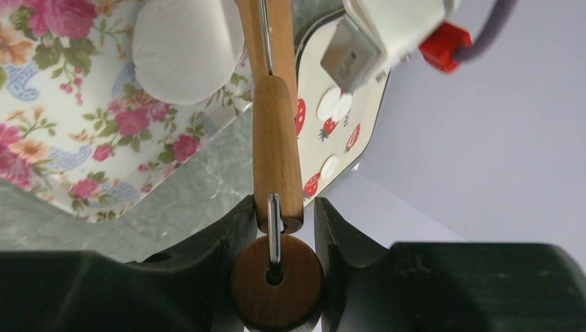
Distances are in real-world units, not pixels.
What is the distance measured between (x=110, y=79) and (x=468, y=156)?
1.946 ft

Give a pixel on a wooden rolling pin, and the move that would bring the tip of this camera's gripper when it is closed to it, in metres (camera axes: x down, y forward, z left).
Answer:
(276, 138), offset (-0.031, -0.009, 0.004)

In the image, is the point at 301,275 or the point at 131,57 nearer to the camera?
the point at 301,275

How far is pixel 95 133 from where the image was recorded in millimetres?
205

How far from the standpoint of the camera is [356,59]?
0.455ft

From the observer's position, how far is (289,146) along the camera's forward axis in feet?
0.463

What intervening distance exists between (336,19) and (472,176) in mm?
438

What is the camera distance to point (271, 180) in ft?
0.425

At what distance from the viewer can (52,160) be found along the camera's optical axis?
0.635 ft

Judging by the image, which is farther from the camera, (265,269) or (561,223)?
(561,223)

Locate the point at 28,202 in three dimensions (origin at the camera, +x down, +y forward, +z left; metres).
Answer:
(0.025, 0.199, 0.181)

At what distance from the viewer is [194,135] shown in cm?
27.2

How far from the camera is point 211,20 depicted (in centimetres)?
21.9

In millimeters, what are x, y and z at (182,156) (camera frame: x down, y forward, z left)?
(-7, 266, 103)

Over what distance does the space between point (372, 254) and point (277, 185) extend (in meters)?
0.062

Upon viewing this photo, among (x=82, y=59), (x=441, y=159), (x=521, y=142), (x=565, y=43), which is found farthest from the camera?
(x=441, y=159)

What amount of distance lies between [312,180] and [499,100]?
13.45 inches

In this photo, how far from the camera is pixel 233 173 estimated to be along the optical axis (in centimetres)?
36.5
